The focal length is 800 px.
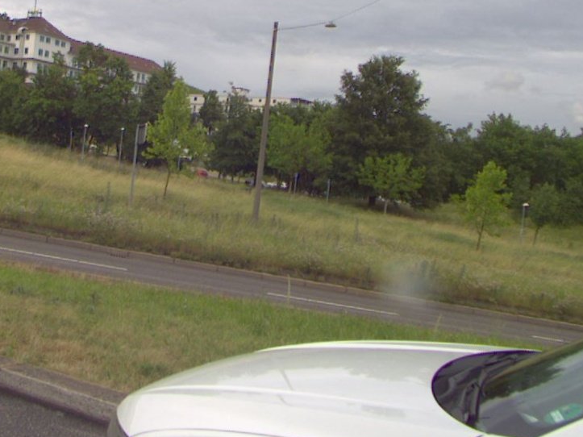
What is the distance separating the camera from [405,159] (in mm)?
70832

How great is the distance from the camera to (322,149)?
70.9 m

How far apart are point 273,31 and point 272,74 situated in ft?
7.41

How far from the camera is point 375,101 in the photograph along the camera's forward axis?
252 ft

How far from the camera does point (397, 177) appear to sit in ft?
251

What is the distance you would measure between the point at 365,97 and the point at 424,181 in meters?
9.32

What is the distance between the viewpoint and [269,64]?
1685 inches

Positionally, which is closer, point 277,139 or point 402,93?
point 277,139

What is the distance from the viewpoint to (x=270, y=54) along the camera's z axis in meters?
43.1

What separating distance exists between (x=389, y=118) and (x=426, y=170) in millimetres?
5794

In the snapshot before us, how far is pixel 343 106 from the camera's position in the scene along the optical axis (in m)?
79.3

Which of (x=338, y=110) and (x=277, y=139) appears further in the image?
(x=338, y=110)

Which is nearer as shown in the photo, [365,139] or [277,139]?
[277,139]

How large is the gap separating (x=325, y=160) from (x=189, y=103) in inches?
990

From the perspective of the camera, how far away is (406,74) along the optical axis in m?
81.9

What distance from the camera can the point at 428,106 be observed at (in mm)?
80063

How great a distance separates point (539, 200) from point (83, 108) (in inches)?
1680

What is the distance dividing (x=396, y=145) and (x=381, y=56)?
9.41 meters

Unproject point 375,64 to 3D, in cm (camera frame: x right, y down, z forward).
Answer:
(790, -1438, 7899)

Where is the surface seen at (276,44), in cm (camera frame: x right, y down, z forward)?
(-79, -900, 4300)

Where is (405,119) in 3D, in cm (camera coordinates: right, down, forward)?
(1042, -895, 7728)
